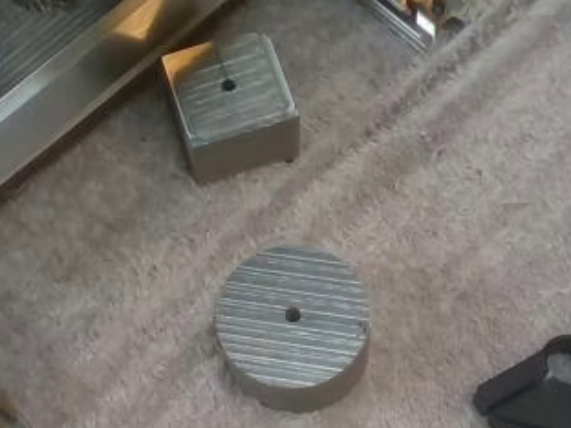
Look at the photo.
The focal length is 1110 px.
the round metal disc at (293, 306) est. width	4.8 cm
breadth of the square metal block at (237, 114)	3.9 cm
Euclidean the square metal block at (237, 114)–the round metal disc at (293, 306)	7.4 cm
